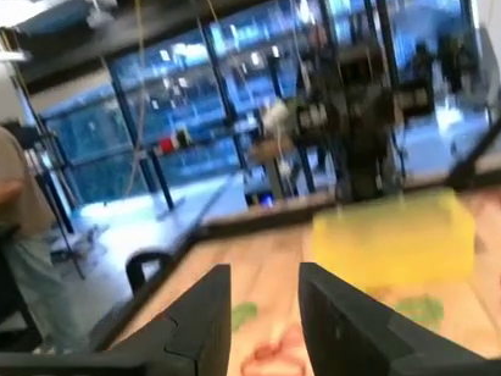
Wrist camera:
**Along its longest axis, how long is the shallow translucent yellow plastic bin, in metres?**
0.206m

